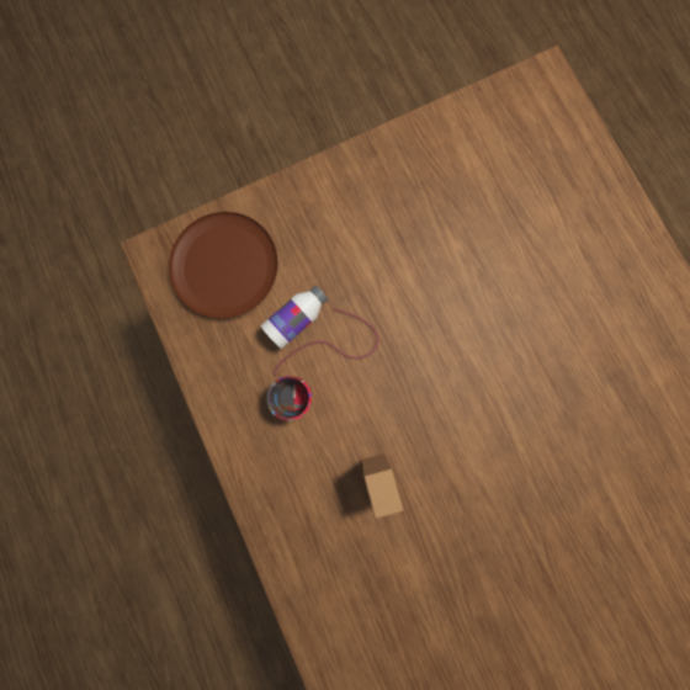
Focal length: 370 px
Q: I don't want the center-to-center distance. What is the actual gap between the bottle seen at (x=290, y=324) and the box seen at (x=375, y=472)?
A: 21 cm
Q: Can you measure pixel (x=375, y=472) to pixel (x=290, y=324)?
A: 24 cm
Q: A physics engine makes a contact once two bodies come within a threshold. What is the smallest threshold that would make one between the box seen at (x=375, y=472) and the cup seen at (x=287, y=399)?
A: 11 cm
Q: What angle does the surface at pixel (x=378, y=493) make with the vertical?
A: 90 degrees
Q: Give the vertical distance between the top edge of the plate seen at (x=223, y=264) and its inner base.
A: 1 cm
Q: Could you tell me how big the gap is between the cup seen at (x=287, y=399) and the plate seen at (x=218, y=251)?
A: 12 cm
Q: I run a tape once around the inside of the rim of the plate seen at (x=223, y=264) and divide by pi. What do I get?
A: 17 cm
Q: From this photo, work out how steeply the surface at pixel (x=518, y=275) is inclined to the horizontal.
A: 0 degrees
